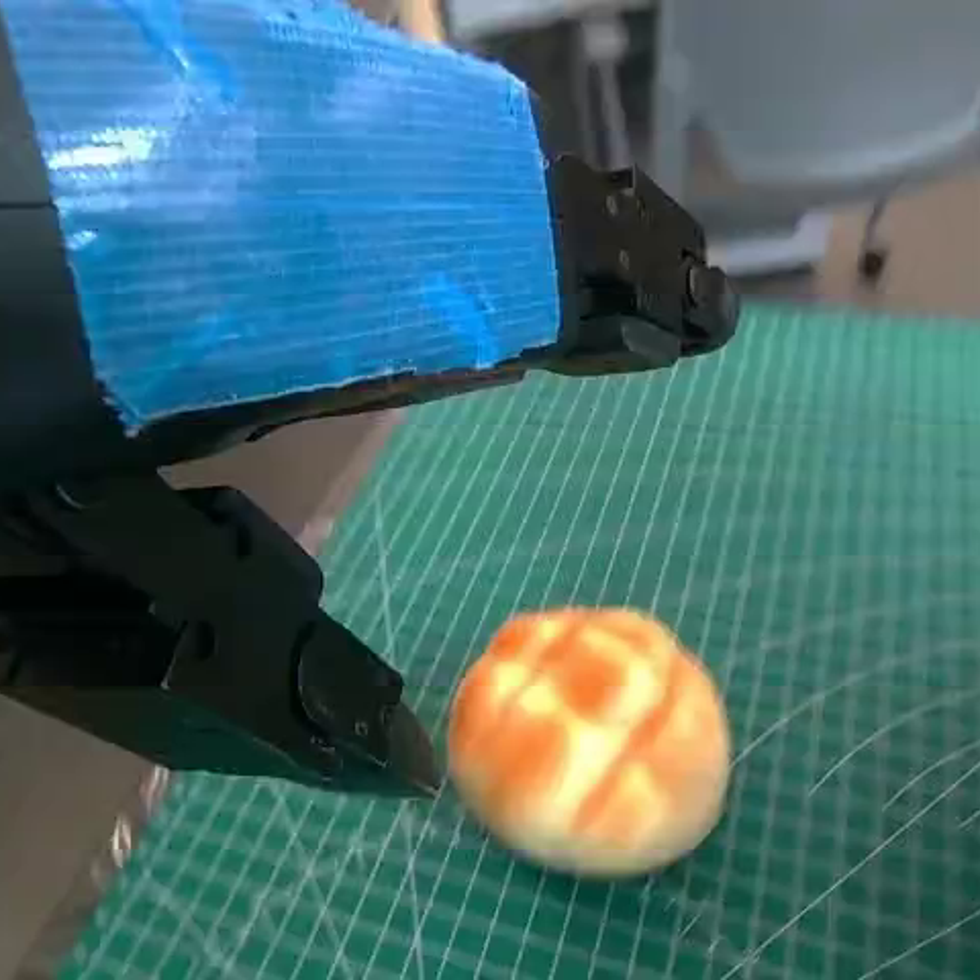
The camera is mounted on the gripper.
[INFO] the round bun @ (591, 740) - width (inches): 3.0
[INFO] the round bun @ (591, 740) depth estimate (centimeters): 19.9
